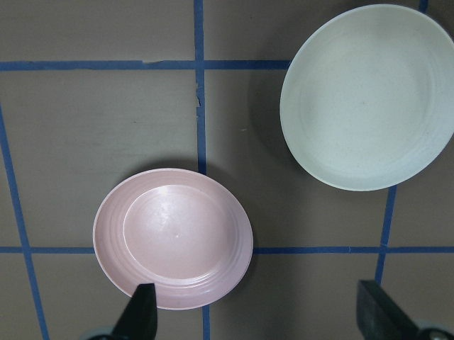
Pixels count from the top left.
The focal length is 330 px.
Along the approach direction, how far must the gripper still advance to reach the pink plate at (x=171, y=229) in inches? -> 11.0 in.
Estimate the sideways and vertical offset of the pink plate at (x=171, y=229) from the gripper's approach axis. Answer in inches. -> 3.6 in left; 2.0 in down.
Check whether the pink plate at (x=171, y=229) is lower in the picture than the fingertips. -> No.
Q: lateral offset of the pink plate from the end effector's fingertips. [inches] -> 3.6 in left.
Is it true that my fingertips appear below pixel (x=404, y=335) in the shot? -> No.
